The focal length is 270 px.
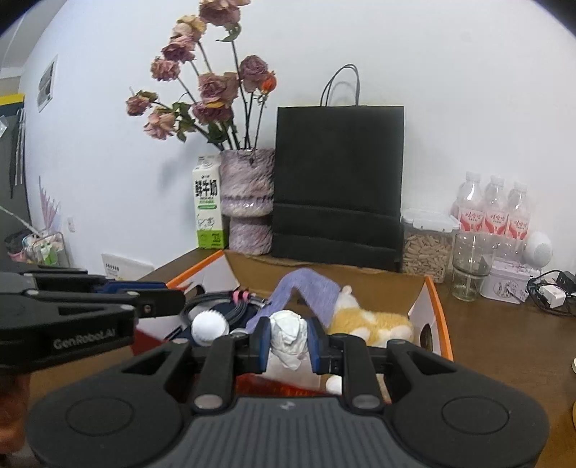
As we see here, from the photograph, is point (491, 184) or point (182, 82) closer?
point (491, 184)

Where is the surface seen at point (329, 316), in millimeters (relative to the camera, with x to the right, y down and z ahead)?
(44, 62, 289)

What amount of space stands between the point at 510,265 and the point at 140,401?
58.6cm

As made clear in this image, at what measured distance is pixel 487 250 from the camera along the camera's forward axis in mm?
418

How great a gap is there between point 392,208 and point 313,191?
15.4 cm

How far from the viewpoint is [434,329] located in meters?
0.25

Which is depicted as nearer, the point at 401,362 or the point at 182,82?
the point at 401,362

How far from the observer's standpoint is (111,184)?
35.81 inches

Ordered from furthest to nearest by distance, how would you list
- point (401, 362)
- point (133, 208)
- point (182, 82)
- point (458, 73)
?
1. point (133, 208)
2. point (182, 82)
3. point (458, 73)
4. point (401, 362)

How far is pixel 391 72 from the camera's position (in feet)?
1.46

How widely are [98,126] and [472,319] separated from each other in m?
1.41

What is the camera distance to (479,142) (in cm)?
42.5

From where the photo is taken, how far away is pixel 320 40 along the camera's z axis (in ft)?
1.53

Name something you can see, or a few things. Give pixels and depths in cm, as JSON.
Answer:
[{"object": "crumpled white paper wad", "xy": [288, 338], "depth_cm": 12.8}]

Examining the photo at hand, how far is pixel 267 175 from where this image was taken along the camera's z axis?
1.807 ft

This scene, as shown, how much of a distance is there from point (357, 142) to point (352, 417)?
0.47m

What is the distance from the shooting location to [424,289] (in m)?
0.34

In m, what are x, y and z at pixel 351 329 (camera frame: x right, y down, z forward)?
(0.065, 0.072, 0.266)
